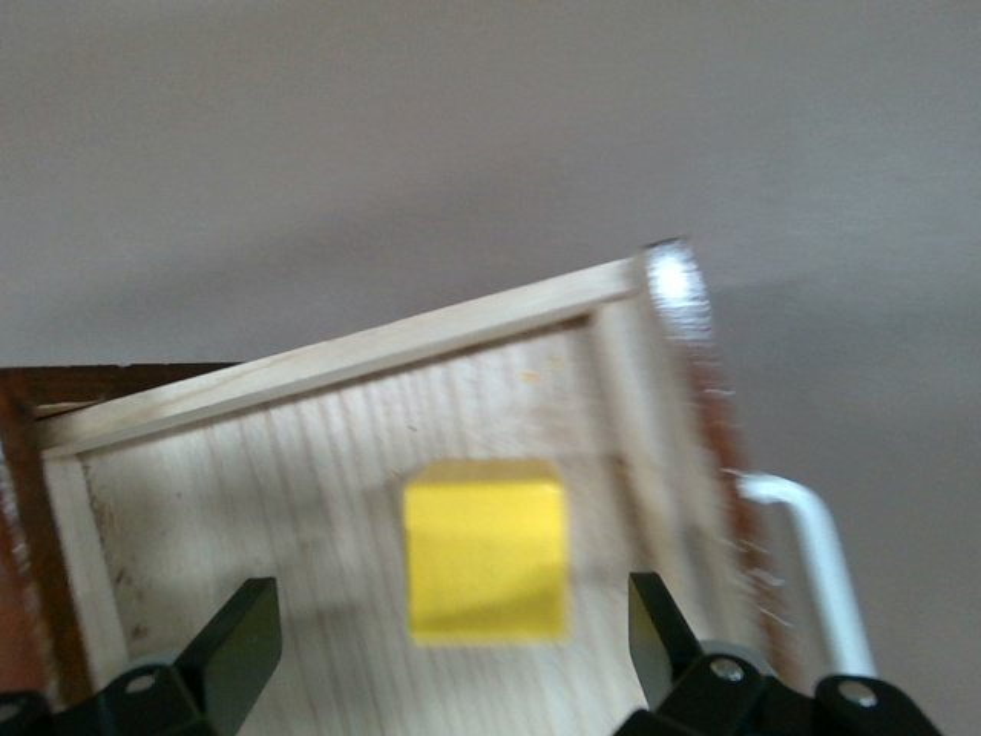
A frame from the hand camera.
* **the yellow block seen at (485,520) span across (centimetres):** 5.2
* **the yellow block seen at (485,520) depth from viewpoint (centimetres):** 19.2
